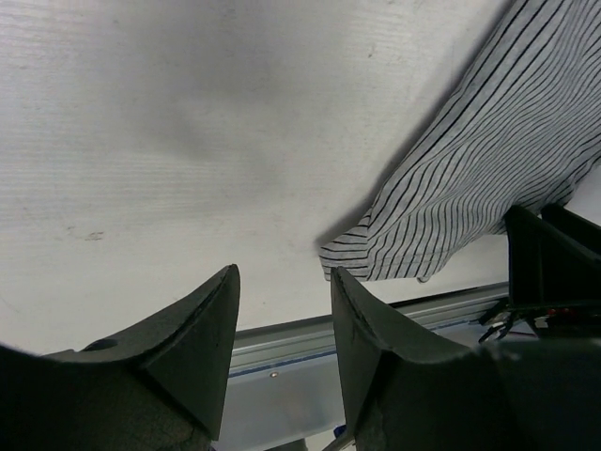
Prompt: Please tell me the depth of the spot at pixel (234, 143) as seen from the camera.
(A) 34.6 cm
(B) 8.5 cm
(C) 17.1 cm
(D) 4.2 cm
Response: (C) 17.1 cm

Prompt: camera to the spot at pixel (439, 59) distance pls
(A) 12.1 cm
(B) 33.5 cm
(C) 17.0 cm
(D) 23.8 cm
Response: (C) 17.0 cm

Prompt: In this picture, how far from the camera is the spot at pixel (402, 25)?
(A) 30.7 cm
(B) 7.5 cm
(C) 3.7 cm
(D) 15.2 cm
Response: (D) 15.2 cm

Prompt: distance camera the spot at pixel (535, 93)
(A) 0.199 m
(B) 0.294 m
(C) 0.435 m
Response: (A) 0.199 m

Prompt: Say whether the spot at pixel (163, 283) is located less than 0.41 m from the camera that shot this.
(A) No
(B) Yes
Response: (B) Yes

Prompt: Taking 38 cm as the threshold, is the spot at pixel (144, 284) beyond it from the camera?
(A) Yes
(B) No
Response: (B) No

